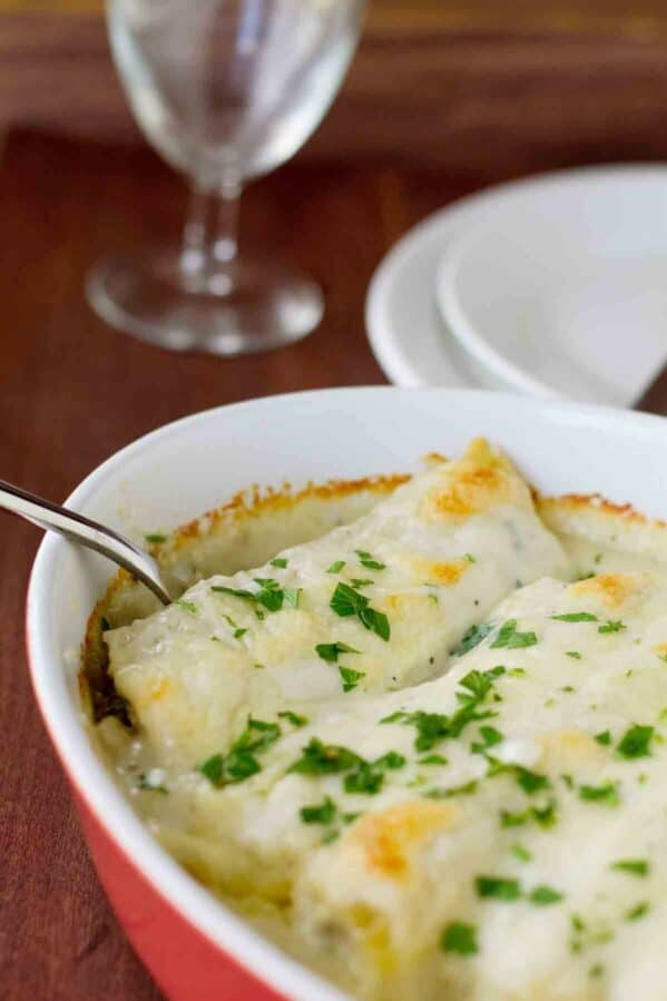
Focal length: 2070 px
The 3D distance between the glass stem at x=211, y=237 and the glass foot at x=206, y=303 comes to 3.8 cm.
The 3D distance between the spot at x=382, y=330 and the spot at x=182, y=376 comes to 5.7 cm.
The 3D distance between the spot at x=283, y=854 and the spot at x=184, y=627 comes to 5.6 cm.
The glass foot appears at a camera distance of 60.9 cm.
For the glass stem versus the spot at x=182, y=376, the deeper object is the glass stem.
Looking through the camera, the spot at x=184, y=627 is about 38.1 cm away.
Comparing the spot at x=382, y=330 with the spot at x=283, y=854, the nearer to the camera is the spot at x=283, y=854.
